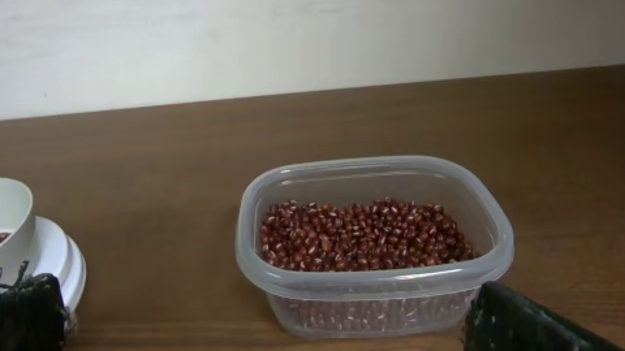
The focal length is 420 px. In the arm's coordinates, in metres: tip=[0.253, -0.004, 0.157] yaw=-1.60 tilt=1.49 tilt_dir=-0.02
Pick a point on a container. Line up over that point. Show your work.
Container: pixel (396, 302)
Going straight down, the gripper lands: below the image
Gap right in the image: about 0.054 m
Gap up in the image: about 0.096 m
Image right, in the arm's axes = (cos(yaw), sin(yaw)) = (cos(-1.60), sin(-1.60)) = (-0.029, -1.000)
Image up, in the arm's axes = (-sin(yaw), cos(yaw)) = (1.000, -0.029)
Move = gap right * image right + gap up * image up = 0.054 * (-0.029, -1.000) + 0.096 * (1.000, -0.029) = (0.094, -0.057) m
New position = tip + move = (0.253, -0.004) + (0.094, -0.057) = (0.347, -0.061) m
Length of the move = sqrt(0.094^2 + (-0.057)^2) = 0.110 m
Lined up before moving (within 0.02 m)? 0.110 >= 0.02, so no
